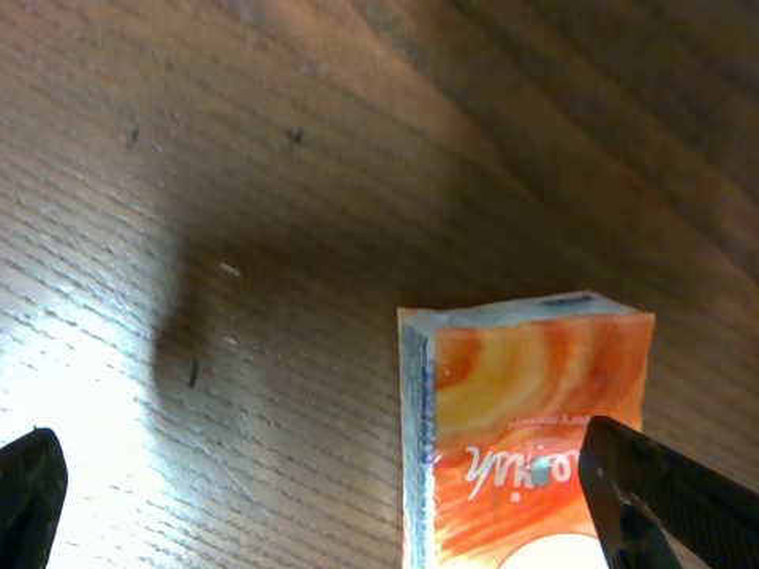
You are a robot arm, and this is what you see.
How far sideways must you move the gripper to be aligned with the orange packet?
1.7 in to the right
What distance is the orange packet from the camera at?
approx. 4.2 in
